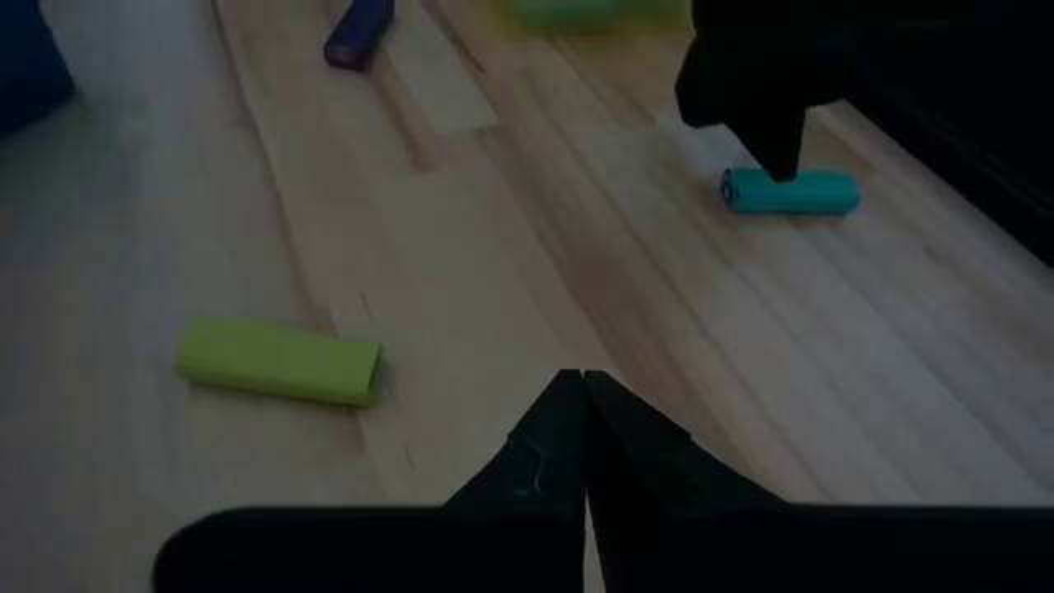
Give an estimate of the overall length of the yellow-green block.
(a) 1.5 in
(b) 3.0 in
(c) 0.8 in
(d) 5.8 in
(b) 3.0 in

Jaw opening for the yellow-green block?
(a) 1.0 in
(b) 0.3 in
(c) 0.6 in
(a) 1.0 in

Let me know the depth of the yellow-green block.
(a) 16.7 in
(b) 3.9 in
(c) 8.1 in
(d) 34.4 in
(c) 8.1 in

